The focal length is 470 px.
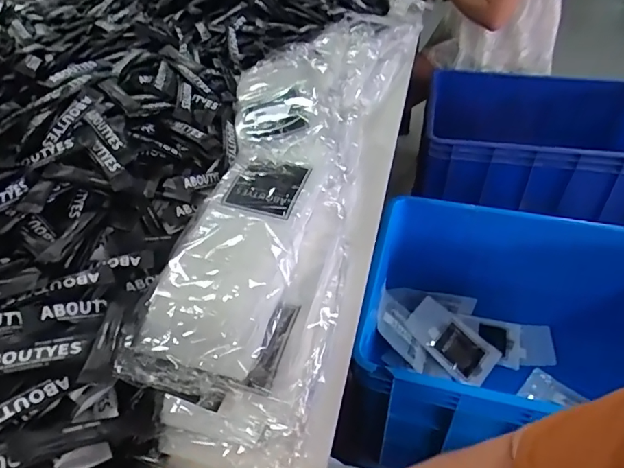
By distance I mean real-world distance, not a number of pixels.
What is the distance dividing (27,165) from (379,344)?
0.708 metres

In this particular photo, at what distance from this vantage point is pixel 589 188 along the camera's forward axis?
3.699ft

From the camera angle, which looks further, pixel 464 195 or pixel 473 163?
pixel 464 195

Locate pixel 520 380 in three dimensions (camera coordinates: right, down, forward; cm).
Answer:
(44.0, 30.9, 99.3)

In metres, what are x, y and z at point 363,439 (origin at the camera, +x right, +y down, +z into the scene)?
(0.093, 0.375, 0.861)

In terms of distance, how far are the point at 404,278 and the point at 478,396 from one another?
0.417 m

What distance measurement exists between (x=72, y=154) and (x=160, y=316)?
0.239m

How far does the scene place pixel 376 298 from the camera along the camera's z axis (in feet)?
3.231

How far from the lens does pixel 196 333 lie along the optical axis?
444 mm

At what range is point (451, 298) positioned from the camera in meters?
1.055

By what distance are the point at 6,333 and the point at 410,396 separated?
0.515 m

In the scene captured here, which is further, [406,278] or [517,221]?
[406,278]

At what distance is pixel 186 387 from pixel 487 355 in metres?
0.777

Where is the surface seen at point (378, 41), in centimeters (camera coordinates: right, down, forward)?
(16.0, -46.4, 113.6)

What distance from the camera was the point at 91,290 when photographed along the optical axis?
1.570ft

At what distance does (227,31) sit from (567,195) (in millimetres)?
874

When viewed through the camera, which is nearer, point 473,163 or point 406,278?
point 406,278

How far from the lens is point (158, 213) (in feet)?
1.935

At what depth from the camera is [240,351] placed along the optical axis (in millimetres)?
434

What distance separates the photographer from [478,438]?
0.714 meters

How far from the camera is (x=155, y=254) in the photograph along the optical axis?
544 millimetres

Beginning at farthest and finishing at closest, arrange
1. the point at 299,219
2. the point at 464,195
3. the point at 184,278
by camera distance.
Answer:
the point at 464,195 → the point at 299,219 → the point at 184,278

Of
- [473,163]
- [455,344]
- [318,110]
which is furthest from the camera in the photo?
[473,163]
